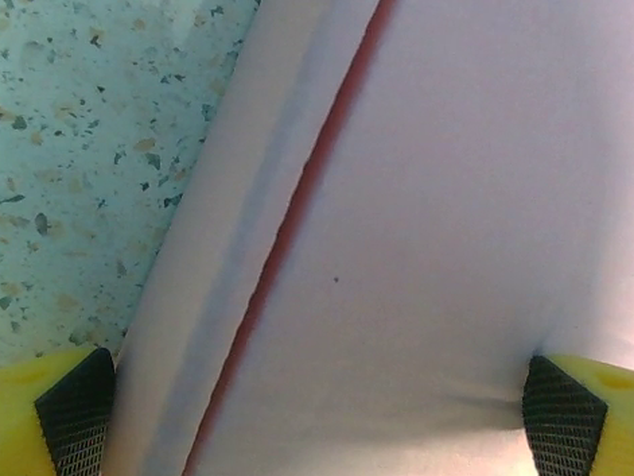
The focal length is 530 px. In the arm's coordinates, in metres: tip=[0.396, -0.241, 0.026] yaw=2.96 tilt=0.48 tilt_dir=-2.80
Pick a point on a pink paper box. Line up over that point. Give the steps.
Pink paper box: at (470, 165)
Going straight down, the gripper lands at: (318, 378)
Offset right in the picture ≈ 0.017 m
Offset up in the picture ≈ 0.041 m
Picture right, in the arm's axes = (cos(yaw), sin(yaw)) = (cos(2.96), sin(2.96)) = (-0.984, 0.181)
Picture up, in the arm's axes = (-sin(yaw), cos(yaw)) = (-0.181, -0.984)
Move = offset right · picture right + offset up · picture up = 0.017 · (-0.984, 0.181) + 0.041 · (-0.181, -0.984) = (-0.024, -0.037) m
Goal = tip + move = (0.396, -0.241) + (-0.024, -0.037) = (0.372, -0.278) m
Distance to move = √((-0.024)² + (-0.037)²) = 0.044 m
Lined up before the move (within 0.02 m)? 0.044 ≥ 0.02, so no
